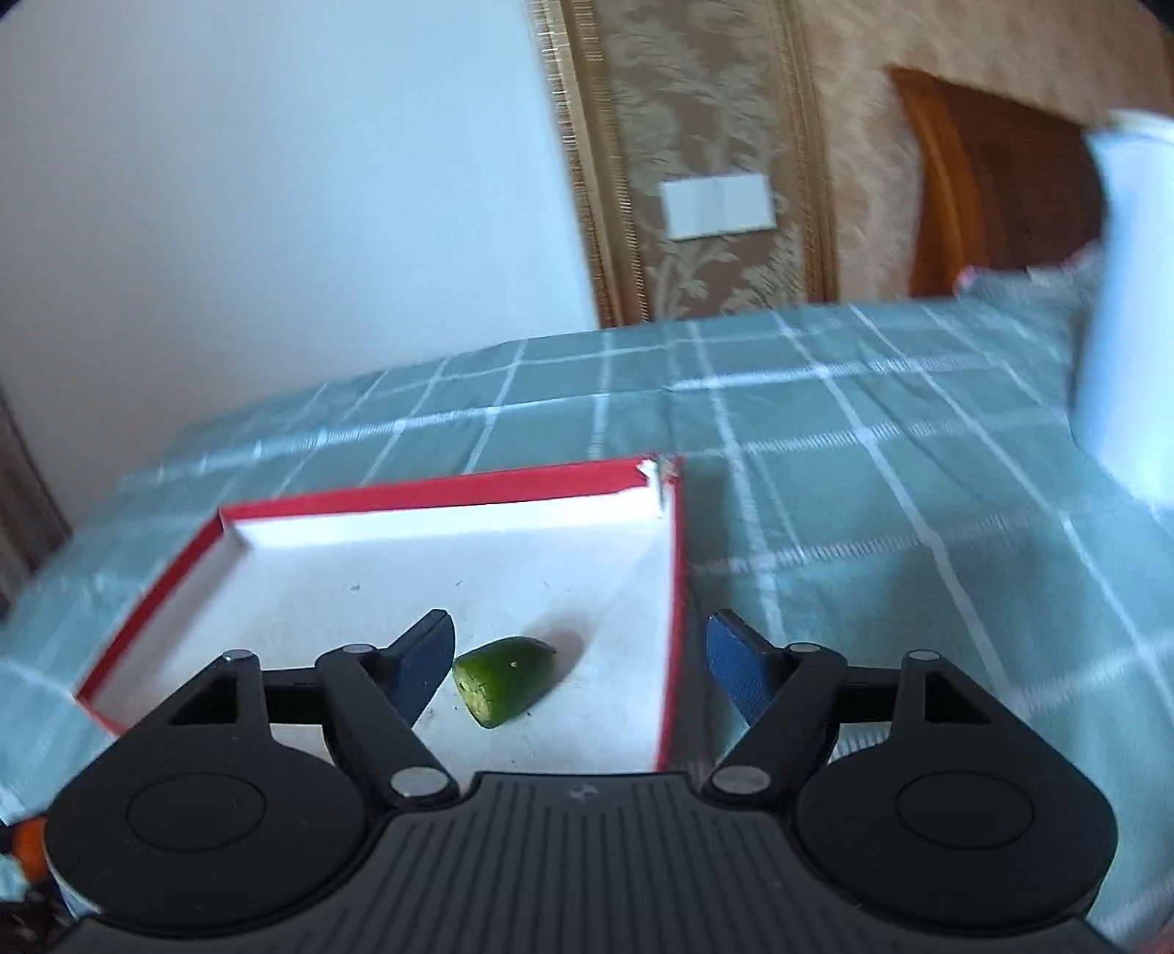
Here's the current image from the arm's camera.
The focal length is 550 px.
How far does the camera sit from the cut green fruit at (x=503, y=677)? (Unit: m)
Approx. 0.193 m.
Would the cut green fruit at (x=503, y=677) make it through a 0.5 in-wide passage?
No.
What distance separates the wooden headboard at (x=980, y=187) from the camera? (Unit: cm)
Approx. 68.7 cm.
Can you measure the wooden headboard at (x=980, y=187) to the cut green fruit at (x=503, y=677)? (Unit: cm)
Approx. 109.6 cm.
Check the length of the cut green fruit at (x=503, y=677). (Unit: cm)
Approx. 4.1 cm.
